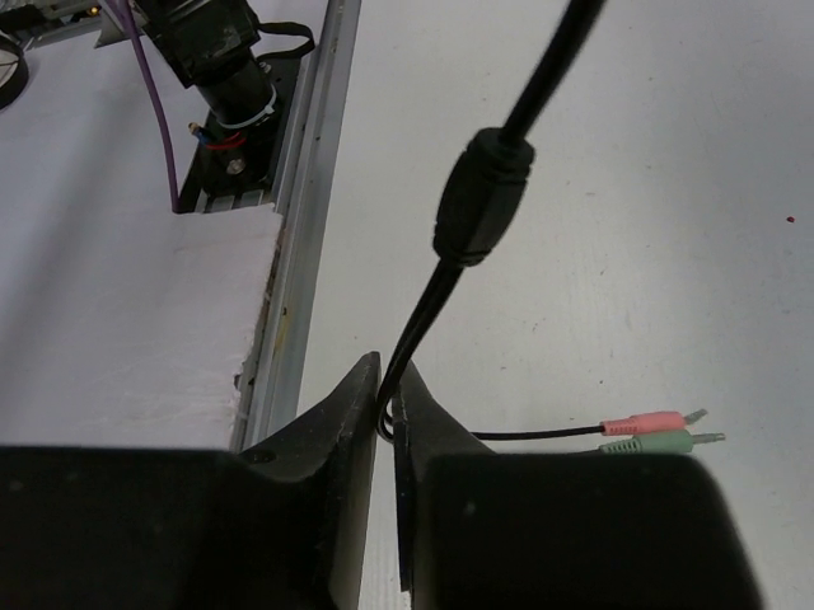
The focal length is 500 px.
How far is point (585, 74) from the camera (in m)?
0.411
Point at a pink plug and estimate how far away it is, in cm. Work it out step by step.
Pixel: (623, 428)
Endpoints: (604, 429), (702, 416)
Apparent size = √((702 - 604)² + (429 - 416)²) = 99 px
Actual size ≈ 5.1 cm
Depth = focal length × actual size / apparent size = 500 × 5.1 / 99 = 25.8 cm
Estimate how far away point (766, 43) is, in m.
0.375
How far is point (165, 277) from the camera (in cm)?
42.4
